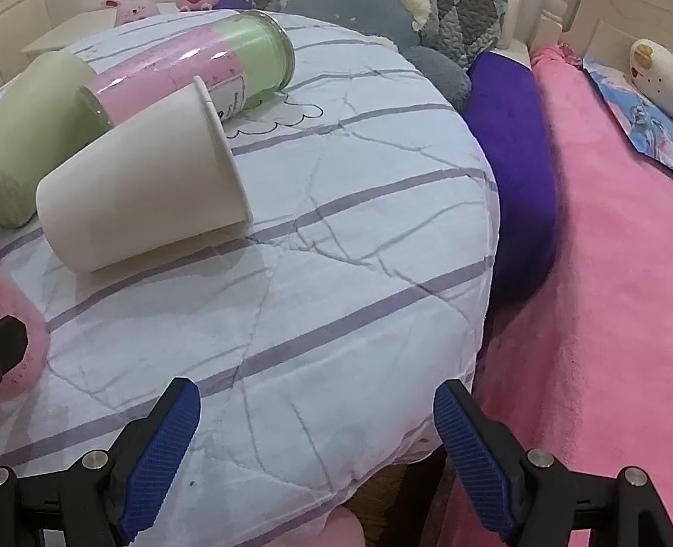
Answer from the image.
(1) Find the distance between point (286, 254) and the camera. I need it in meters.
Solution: 0.17 m.
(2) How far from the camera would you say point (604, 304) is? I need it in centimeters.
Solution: 37 cm.
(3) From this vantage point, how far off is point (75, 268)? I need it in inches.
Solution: 5 in.
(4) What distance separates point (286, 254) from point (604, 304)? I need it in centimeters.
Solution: 41 cm.
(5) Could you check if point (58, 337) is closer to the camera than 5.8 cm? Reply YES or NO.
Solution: NO.
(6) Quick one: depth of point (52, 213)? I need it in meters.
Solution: 0.12 m.
